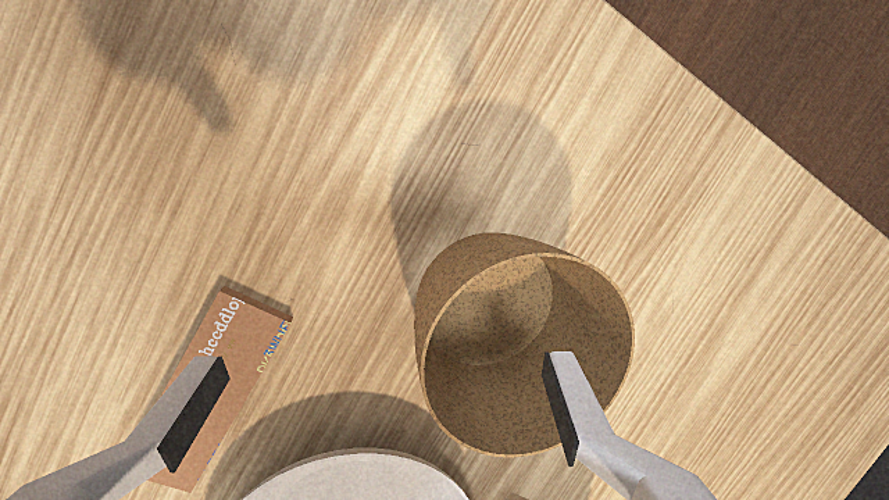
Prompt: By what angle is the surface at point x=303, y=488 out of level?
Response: 1 deg

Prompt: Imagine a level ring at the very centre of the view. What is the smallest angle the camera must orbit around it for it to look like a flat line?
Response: 71 deg

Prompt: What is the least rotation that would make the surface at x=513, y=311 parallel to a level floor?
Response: 0 deg

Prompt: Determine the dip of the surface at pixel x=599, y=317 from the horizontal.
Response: 86 deg

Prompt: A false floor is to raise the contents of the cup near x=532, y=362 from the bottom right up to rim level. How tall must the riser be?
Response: 6.1 cm

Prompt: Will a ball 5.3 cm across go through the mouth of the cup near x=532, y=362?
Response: yes

